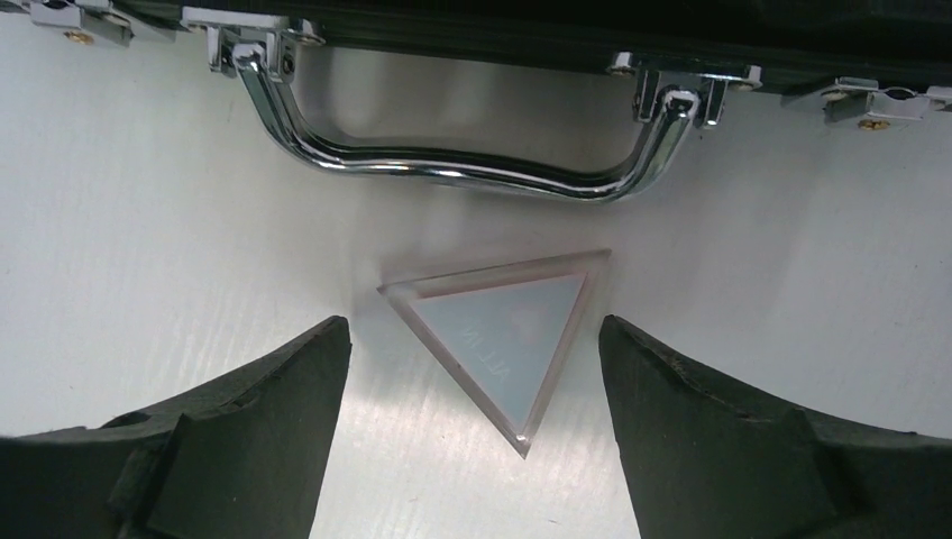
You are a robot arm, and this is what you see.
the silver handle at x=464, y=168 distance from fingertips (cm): 4.7
